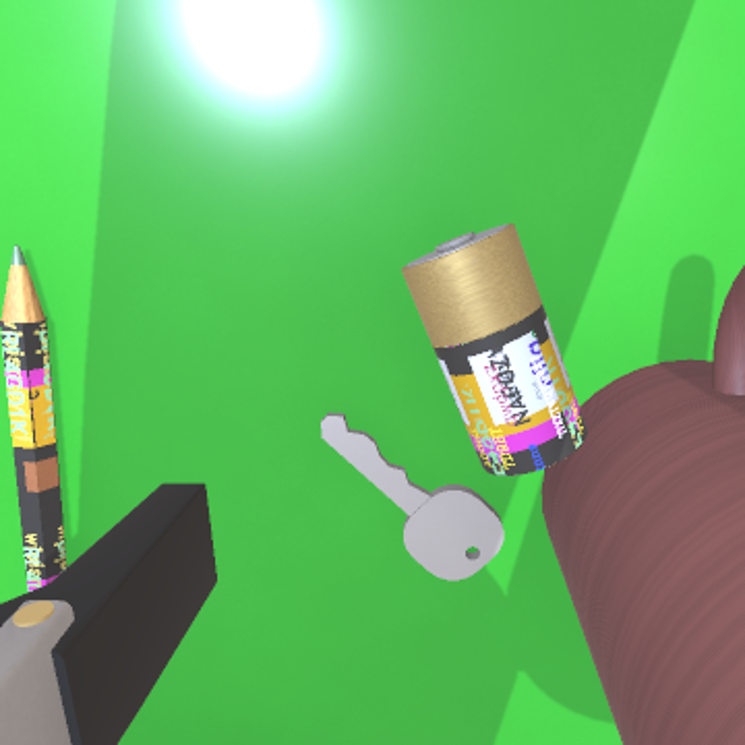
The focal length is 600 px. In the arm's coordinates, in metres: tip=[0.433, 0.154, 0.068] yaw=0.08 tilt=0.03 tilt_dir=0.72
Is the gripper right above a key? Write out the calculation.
Key: pixel (429, 514)
Spot straight below the gripper: (444, 470)
Offset right in the image ≈ -0.004 m
Offset up in the image ≈ -0.011 m
Image right, in the arm's axes = (cos(yaw), sin(yaw)) = (cos(0.08), sin(0.08)) = (0.997, 0.080)
Image up, in the arm's axes = (-sin(yaw), cos(yaw)) = (-0.080, 0.997)
Move = offset right · image right + offset up · image up = -0.004 · (0.997, 0.080) + (-0.011) · (-0.080, 0.997) = (-0.003, -0.011) m
Goal = tip + move = (0.433, 0.154) + (-0.003, -0.011) = (0.430, 0.143) m
Distance to move = √((-0.003)² + (-0.011)²) = 0.011 m
Lined up (within 0.02 m)? 0.011 < 0.02, so yes
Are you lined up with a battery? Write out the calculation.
Battery: pixel (497, 350)
Spot straight below the gripper: (444, 470)
Offset right in the image ≈ 0.010 m
Offset up in the image ≈ 0.037 m
Image right, in the arm's axes = (cos(yaw), sin(yaw)) = (cos(0.08), sin(0.08)) = (0.997, 0.080)
Image up, in the arm's axes = (-sin(yaw), cos(yaw)) = (-0.080, 0.997)
Move = offset right · image right + offset up · image up = 0.010 · (0.997, 0.080) + 0.037 · (-0.080, 0.997) = (0.007, 0.038) m
Goal = tip + move = (0.433, 0.154) + (0.007, 0.038) = (0.440, 0.192) m
Distance to move = √(0.007² + 0.038²) = 0.039 m
Lined up (within 0.02 m)? 0.039 ≥ 0.02, so no
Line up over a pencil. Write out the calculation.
Pencil: pixel (32, 427)
Spot straight below the gripper: (444, 470)
Offset right in the image ≈ -0.098 m
Offset up in the image ≈ 0.016 m
Image right, in the arm's axes = (cos(yaw), sin(yaw)) = (cos(0.08), sin(0.08)) = (0.997, 0.080)
Image up, in the arm's axes = (-sin(yaw), cos(yaw)) = (-0.080, 0.997)
Move = offset right · image right + offset up · image up = -0.098 · (0.997, 0.080) + 0.016 · (-0.080, 0.997) = (-0.099, 0.008) m
Goal = tip + move = (0.433, 0.154) + (-0.099, 0.008) = (0.334, 0.162) m
Distance to move = √((-0.099)² + 0.008²) = 0.099 m
Lined up already (within 0.02 m)? 0.099 ≥ 0.02, so no
